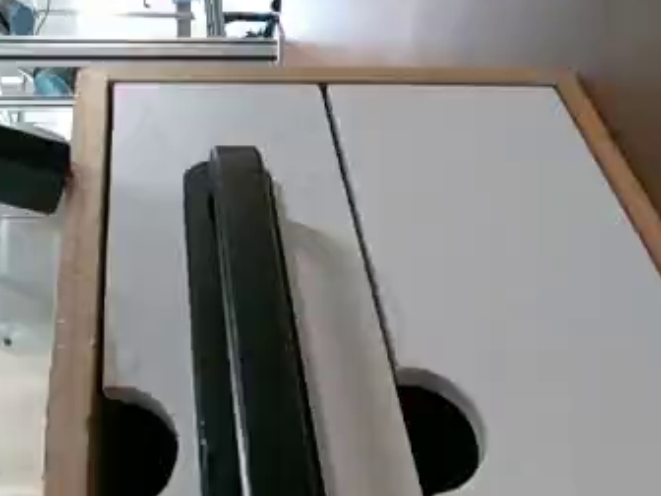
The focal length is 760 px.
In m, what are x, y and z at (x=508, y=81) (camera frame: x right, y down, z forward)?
(0.075, -0.070, 0.327)

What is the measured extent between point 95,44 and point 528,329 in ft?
4.40

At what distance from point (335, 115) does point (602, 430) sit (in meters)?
0.15

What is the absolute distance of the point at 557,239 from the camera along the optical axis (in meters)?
0.26

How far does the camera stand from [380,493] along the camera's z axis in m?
0.19

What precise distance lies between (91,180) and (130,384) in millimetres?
83

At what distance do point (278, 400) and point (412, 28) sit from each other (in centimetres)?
46.5

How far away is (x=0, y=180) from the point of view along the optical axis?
259mm

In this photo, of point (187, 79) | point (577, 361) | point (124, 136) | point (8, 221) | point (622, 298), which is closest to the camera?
point (577, 361)

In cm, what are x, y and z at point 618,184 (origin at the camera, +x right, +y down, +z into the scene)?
(10.7, -2.3, 28.4)

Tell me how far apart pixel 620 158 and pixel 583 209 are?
3.7cm

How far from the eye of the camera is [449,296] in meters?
0.24

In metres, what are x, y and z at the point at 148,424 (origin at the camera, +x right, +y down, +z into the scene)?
(-0.050, 0.048, 0.206)

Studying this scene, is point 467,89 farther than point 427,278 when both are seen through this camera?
Yes

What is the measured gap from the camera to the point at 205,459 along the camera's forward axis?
18.0 cm

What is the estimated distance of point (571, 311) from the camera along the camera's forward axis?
0.782ft

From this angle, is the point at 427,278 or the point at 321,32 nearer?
the point at 427,278

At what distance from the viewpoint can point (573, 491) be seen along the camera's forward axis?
0.635ft

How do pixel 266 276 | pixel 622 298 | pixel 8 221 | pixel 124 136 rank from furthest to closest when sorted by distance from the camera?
pixel 8 221
pixel 124 136
pixel 622 298
pixel 266 276

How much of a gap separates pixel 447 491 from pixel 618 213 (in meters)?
0.13

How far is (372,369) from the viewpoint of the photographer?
0.21 meters

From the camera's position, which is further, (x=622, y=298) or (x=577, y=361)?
(x=622, y=298)

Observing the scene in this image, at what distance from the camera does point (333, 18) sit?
2.868ft
